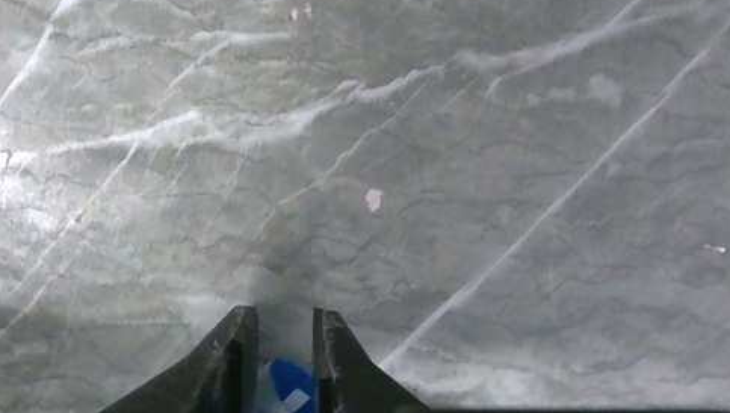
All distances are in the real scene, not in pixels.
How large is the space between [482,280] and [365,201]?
0.037 m

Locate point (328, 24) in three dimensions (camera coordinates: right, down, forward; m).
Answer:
(-0.007, -0.036, 0.131)

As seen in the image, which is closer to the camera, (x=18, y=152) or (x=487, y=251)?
(x=18, y=152)

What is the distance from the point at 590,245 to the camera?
0.529 ft

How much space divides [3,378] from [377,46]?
11.6 cm

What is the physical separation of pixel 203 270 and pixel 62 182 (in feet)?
0.117

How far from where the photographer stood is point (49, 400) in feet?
0.503

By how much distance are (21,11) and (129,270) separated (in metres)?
0.057

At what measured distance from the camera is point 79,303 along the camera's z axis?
145mm

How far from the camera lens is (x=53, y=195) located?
0.134 m

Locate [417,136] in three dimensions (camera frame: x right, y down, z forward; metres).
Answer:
(0.011, -0.015, 0.143)

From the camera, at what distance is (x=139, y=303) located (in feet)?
0.483

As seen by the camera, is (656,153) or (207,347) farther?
(656,153)

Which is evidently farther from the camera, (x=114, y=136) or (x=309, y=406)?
(x=309, y=406)

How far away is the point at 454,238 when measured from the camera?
15.4 centimetres

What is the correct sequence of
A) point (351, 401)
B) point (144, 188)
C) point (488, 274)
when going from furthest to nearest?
point (488, 274) → point (144, 188) → point (351, 401)

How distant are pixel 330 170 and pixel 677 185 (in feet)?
0.268

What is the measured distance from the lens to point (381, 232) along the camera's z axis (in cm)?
15.1

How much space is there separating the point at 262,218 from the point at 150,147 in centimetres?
2.8

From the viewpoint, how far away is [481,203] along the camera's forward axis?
0.152 metres

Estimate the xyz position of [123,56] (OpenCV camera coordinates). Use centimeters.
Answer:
(-4.7, -2.9, 12.6)

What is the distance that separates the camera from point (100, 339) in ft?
0.489

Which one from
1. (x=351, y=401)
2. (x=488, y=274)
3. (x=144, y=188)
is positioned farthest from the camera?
(x=488, y=274)
